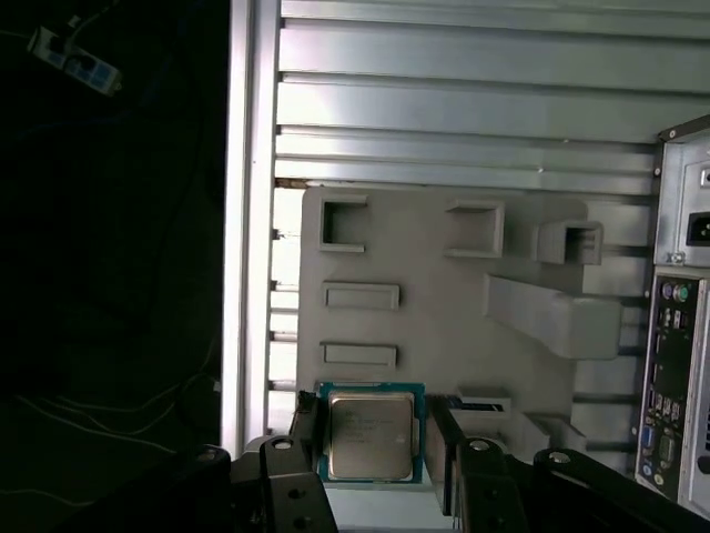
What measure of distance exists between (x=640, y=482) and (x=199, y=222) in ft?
3.581

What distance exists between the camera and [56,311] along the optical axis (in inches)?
46.79

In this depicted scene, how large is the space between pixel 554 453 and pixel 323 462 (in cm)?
8.1

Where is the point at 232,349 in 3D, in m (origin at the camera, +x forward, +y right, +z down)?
(0.345, -0.094, 0.058)

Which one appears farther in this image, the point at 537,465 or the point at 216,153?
the point at 216,153

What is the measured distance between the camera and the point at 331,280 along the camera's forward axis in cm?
33.6

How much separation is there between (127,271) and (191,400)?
0.392m

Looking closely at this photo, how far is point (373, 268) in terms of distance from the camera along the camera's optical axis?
1.101 feet

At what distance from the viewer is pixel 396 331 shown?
1.112ft

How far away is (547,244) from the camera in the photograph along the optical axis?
1.028 feet

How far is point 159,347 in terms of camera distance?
1.199m

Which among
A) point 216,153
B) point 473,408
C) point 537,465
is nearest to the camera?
point 537,465

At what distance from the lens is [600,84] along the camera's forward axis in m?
0.331

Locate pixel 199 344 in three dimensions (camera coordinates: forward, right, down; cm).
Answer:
(119.7, -41.9, 19.0)

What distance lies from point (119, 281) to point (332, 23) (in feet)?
3.517

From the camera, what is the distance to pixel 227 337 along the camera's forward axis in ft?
1.129

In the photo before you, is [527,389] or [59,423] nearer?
[527,389]

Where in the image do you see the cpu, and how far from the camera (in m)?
[368,434], 0.154 m
